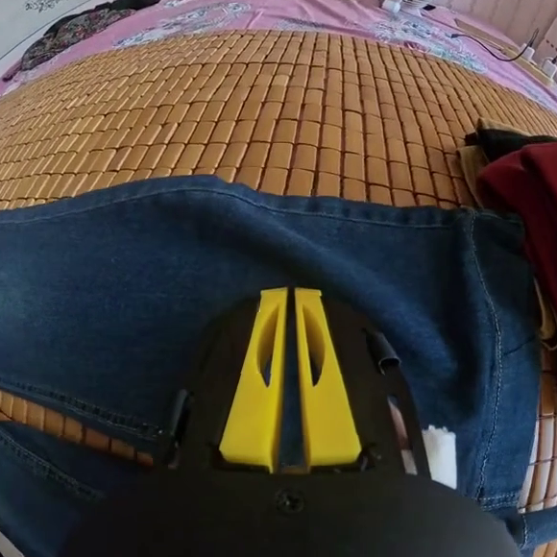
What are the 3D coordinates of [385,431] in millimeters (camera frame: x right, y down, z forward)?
(27, 39, 59)

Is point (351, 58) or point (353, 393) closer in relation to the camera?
point (353, 393)

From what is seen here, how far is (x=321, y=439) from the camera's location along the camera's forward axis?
0.059 meters

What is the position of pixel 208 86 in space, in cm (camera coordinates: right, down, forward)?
(-10.4, -28.1, 33.4)

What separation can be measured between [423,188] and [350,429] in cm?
26.3

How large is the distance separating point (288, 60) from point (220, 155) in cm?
26.0

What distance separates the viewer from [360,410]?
65 mm

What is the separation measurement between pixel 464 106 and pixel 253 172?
38.1cm

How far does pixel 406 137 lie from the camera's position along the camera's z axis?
0.282 metres

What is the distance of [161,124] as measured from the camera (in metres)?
0.307

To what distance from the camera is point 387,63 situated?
37.3 centimetres

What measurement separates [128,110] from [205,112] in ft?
0.451

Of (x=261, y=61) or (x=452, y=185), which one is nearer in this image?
(x=452, y=185)

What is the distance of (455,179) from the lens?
0.255m

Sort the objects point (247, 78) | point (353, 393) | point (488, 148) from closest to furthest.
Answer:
point (353, 393)
point (488, 148)
point (247, 78)

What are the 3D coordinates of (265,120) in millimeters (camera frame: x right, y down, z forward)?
(-17, -187, 291)

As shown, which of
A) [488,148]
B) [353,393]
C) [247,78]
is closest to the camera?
[353,393]

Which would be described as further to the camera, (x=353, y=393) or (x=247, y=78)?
(x=247, y=78)

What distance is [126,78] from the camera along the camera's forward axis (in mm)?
380

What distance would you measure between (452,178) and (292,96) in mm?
226

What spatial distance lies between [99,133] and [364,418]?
453 millimetres

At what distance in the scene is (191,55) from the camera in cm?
39.2

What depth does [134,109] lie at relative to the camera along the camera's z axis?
326 mm
